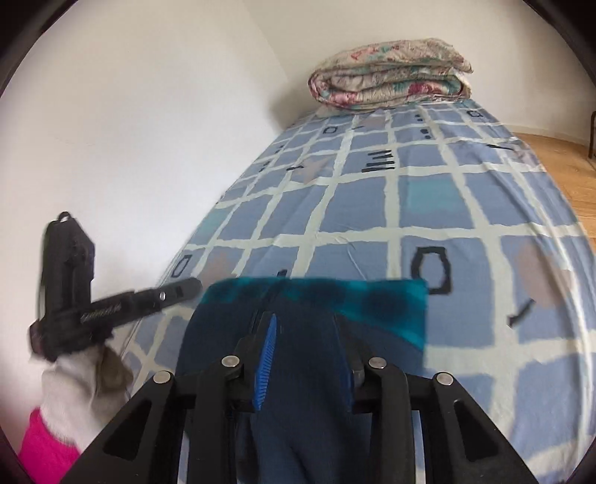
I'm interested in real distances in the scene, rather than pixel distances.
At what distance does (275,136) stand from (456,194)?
103.3 cm

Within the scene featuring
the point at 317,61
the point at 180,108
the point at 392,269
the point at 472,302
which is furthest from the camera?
the point at 317,61

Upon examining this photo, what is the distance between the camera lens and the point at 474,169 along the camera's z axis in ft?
1.153

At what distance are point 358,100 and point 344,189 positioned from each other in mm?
627

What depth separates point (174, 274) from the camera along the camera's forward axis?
0.559 meters

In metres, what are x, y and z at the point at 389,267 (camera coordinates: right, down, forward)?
(0.124, 0.014, 0.305)

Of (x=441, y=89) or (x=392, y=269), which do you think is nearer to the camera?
(x=392, y=269)

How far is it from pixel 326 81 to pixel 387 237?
2.709 feet

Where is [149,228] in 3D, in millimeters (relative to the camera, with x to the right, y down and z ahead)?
(-443, -86, 570)

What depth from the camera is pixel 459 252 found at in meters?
0.268

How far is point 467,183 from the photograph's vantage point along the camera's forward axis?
33.8cm

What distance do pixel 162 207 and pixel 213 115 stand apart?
453mm

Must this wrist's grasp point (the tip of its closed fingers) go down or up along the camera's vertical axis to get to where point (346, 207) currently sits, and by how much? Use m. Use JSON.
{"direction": "up", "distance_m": 0.134}

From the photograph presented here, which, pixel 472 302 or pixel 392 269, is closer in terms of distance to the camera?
pixel 472 302

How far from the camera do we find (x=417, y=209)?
35.3cm

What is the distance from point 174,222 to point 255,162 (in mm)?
449

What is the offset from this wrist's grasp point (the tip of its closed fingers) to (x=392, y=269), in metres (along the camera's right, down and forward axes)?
(0.125, -0.020, 0.172)

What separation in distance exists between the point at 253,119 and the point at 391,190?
881 mm

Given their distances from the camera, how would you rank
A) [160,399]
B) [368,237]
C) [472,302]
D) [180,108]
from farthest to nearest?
[180,108]
[368,237]
[472,302]
[160,399]

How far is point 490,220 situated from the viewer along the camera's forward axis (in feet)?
0.885

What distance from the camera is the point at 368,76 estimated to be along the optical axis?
694mm

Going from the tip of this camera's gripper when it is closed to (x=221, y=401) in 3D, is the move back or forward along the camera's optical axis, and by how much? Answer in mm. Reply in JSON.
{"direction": "back", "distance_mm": 74}

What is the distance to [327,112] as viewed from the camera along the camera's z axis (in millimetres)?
936

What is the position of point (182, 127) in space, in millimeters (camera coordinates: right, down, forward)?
(-416, -461, 637)

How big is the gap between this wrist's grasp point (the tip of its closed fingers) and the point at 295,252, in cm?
28.1

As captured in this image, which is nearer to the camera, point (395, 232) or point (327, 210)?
point (395, 232)

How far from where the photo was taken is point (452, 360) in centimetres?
19.0
